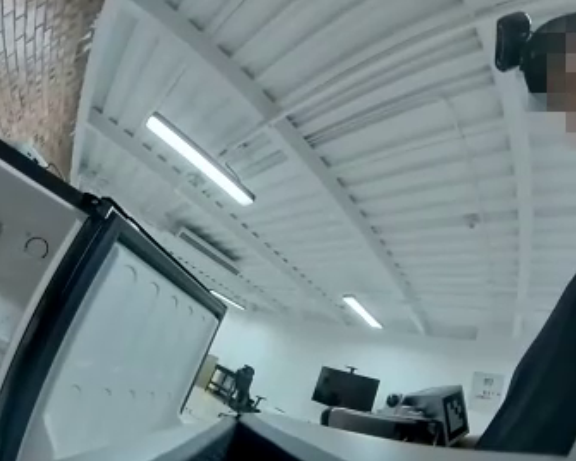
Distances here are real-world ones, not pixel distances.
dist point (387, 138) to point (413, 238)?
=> I'd say 1.30 metres.
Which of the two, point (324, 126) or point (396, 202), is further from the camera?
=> Point (396, 202) sits farther back.
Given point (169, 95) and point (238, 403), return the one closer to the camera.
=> Point (169, 95), it seems.
